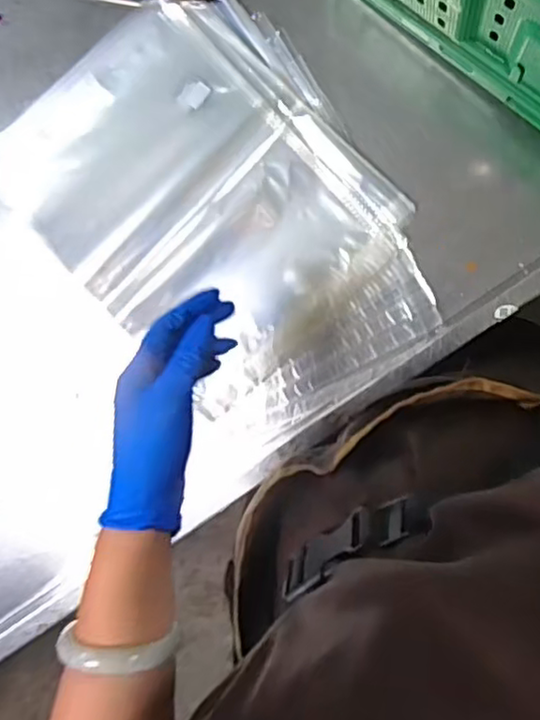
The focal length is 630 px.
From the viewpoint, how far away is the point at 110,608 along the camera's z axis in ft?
1.416

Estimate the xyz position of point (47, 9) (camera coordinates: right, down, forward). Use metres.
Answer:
(-0.226, -0.354, 0.610)

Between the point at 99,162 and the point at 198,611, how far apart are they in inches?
17.43

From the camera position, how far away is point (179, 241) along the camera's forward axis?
0.628m

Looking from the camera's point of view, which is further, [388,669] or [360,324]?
[360,324]

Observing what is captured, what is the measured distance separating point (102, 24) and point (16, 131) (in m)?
0.139

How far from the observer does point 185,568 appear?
0.704 metres

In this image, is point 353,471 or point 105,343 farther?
point 105,343

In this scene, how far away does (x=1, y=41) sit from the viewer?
63.5 centimetres

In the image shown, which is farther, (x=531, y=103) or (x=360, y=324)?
(x=360, y=324)

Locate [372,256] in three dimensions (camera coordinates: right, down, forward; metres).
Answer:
(0.101, -0.102, 0.604)

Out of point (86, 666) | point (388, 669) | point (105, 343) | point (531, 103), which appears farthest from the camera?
point (105, 343)

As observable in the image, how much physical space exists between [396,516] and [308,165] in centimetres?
34.5

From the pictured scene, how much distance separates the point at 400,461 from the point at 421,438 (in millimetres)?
20

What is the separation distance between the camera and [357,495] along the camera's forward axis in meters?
0.423

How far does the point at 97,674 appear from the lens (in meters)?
0.430

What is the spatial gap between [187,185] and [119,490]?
12.06 inches

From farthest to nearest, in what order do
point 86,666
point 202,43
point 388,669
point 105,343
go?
point 105,343 → point 202,43 → point 86,666 → point 388,669

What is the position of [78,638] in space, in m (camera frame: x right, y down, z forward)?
(-0.107, 0.153, 0.436)

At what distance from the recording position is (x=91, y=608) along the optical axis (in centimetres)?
43.4

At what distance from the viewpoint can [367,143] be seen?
598 mm

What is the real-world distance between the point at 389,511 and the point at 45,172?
468 mm

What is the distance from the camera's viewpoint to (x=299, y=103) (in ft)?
1.945
